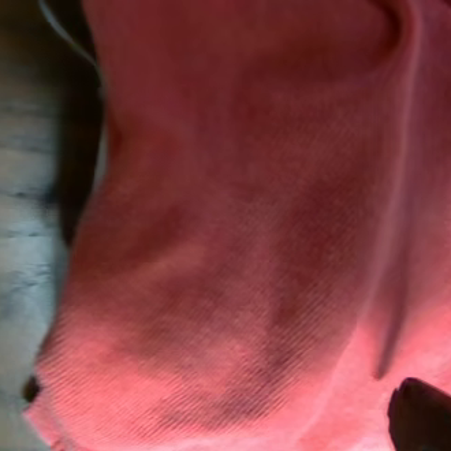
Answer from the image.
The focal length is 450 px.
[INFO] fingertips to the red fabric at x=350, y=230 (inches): 2
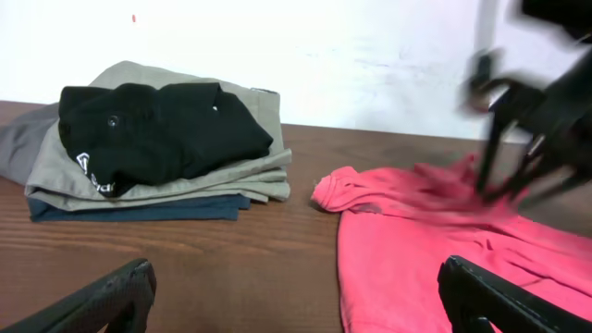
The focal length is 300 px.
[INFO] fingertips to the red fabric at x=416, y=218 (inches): 13
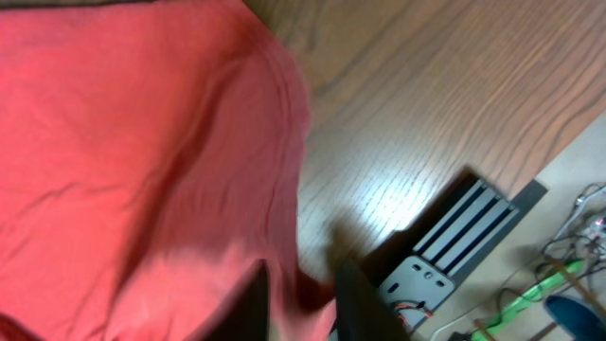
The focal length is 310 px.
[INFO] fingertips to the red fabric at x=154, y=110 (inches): 11
